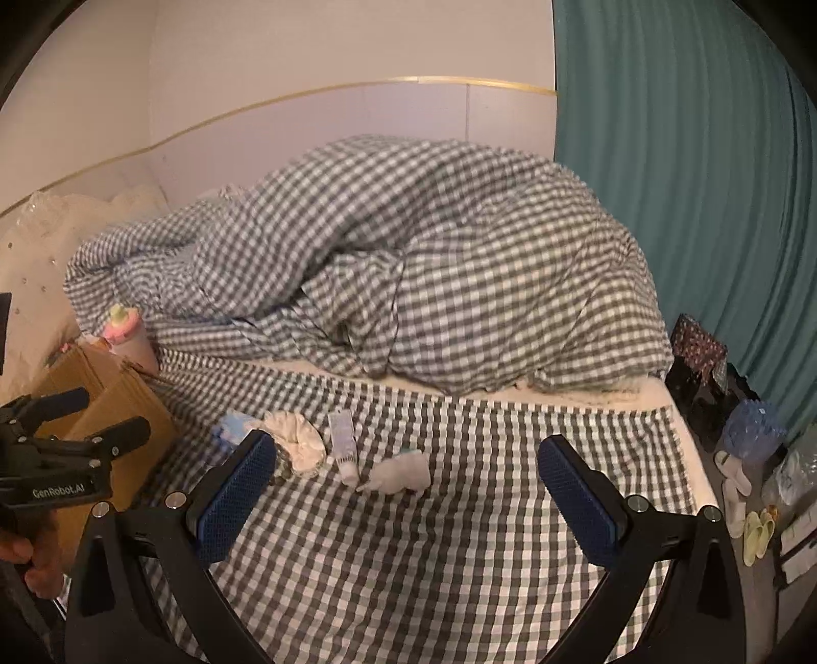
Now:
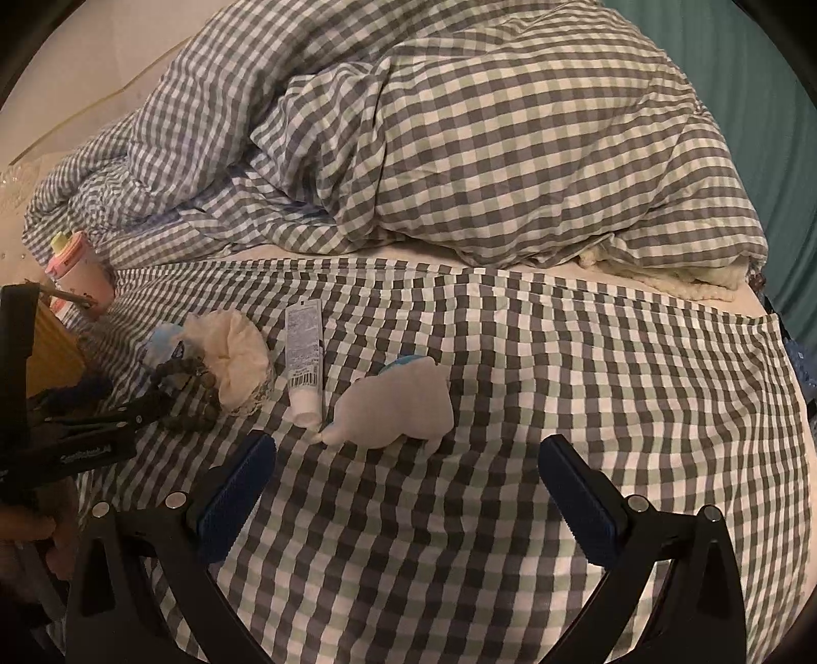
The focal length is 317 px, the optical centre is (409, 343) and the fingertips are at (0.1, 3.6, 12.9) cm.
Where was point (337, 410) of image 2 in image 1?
[367, 476]
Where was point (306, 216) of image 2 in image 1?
[333, 345]
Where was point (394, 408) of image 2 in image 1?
[399, 475]
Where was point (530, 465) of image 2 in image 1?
[471, 504]
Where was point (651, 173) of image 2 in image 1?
[563, 330]
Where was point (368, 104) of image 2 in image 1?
[389, 298]
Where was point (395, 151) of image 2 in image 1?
[403, 328]
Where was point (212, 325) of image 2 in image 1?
[284, 422]
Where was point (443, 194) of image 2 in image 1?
[429, 357]
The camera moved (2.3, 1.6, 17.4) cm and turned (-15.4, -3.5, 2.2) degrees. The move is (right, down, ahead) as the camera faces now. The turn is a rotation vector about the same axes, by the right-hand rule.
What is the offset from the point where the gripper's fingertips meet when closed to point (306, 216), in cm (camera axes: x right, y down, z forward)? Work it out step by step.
Same point in image 1: (333, 345)
Lens distortion: too large to triangulate
Depth by eye ≈ 29.9 cm
Right of the camera ≈ -10.8 cm
Down from the camera ≈ -13.2 cm
Offset = (right, down, depth) − fingertips = (-10.8, -13.2, 29.9) − (0.1, 3.6, 12.9) = (-10.9, -16.8, 17.0) cm
Would closing now pinch that exact spot? no
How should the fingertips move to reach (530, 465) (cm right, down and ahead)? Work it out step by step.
Same point in image 1: (471, 504)
Lens distortion: too large to triangulate
Depth by eye ≈ 15.6 cm
Right of the camera ≈ 6.7 cm
Down from the camera ≈ 6.7 cm
Offset = (right, down, depth) − fingertips = (6.7, 6.7, 15.6) − (0.1, 3.6, 12.9) = (6.6, 3.1, 2.7) cm
Would closing now pinch that exact spot? no
